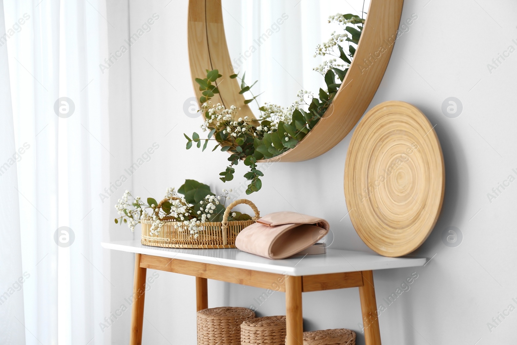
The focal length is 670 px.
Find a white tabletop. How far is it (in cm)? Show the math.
Location: (277, 265)
Endpoints: (104, 247), (422, 265)
Size in the image = √((422 − 104)² + (265 − 247)²) = 319 px
Physical size ≈ 75.5 cm
Distance = focal length × physical size ÷ size in the image = 670 × 75.5 ÷ 319 = 158.6 cm
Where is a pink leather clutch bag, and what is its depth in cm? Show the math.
Location: (281, 235)
Endpoints: (235, 243), (328, 225)
Size in the image = √((328 − 235)² + (243 − 225)²) = 95 px
Physical size ≈ 23.5 cm
Distance = focal length × physical size ÷ size in the image = 670 × 23.5 ÷ 95 = 165.7 cm
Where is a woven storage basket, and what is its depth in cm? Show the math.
Location: (205, 236)
Endpoints: (142, 239), (259, 217)
Size in the image = √((259 − 142)² + (239 − 217)²) = 119 px
Physical size ≈ 34.4 cm
Distance = focal length × physical size ÷ size in the image = 670 × 34.4 ÷ 119 = 193.7 cm
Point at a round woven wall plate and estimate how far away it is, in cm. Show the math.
Location: (394, 178)
Endpoints: (392, 256), (395, 102)
Size in the image = √((395 − 392)² + (256 − 102)²) = 154 px
Physical size ≈ 37.3 cm
Distance = focal length × physical size ÷ size in the image = 670 × 37.3 ÷ 154 = 162.3 cm
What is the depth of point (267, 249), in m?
1.62
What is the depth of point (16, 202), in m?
2.56
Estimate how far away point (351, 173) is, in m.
1.75
